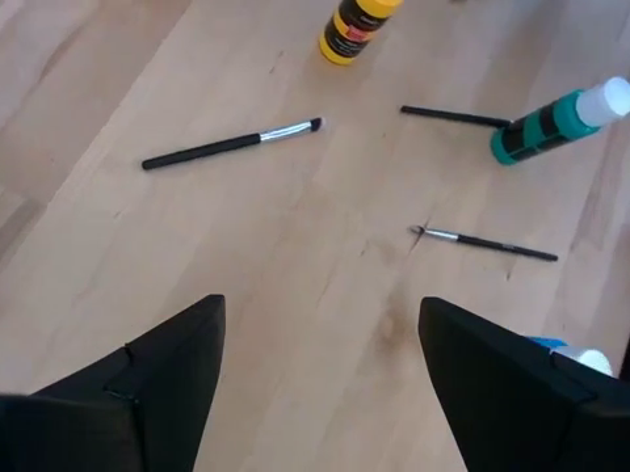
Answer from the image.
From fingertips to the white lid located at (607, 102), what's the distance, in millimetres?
approximately 282 millimetres
